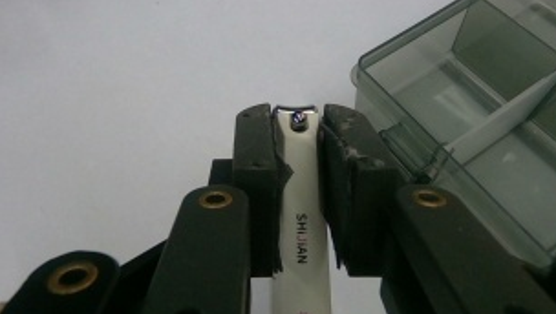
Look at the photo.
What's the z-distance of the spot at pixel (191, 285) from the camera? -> 55 mm
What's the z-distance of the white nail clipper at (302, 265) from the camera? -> 93 mm
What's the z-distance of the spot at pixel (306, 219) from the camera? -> 96 mm
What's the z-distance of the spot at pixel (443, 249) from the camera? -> 62 mm
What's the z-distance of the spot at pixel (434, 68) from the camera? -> 196 mm
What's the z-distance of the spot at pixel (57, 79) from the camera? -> 225 mm
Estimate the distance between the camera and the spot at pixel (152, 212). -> 183 mm
